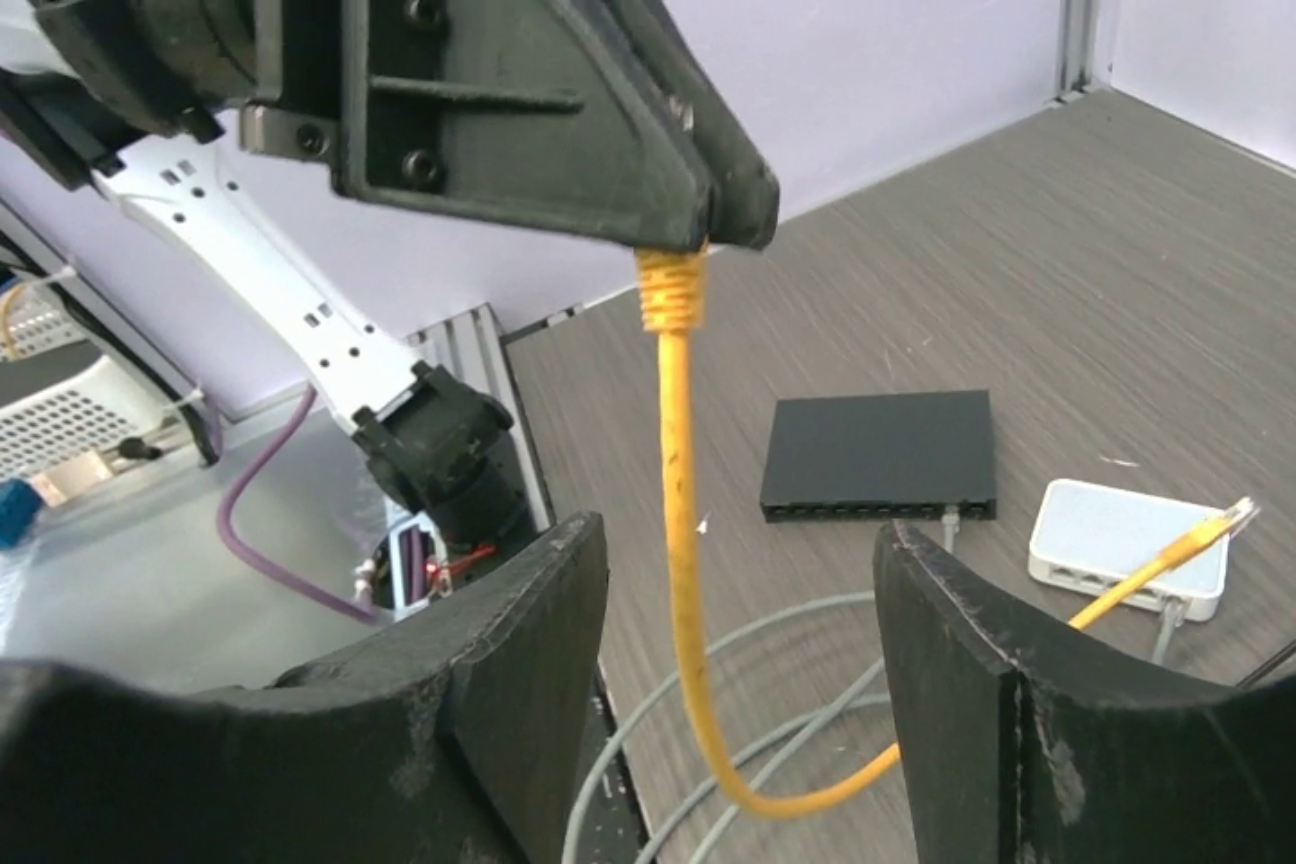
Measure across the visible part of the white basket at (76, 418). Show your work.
Physical span ~ 7.0 cm
Opposite edges: (56, 386), (84, 450)
Apparent span = sqrt((84 - 56)**2 + (450 - 386)**2) = 70 px
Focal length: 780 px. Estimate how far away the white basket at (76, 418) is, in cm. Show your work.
Distance = focal length * physical span / apparent span = 780 * 7.0 / 70 = 78.0 cm
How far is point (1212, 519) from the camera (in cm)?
44.5
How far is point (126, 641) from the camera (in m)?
0.618
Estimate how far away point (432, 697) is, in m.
0.069
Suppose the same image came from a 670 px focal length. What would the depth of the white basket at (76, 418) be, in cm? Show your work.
Distance = focal length * physical span / apparent span = 670 * 7.0 / 70 = 67.0 cm
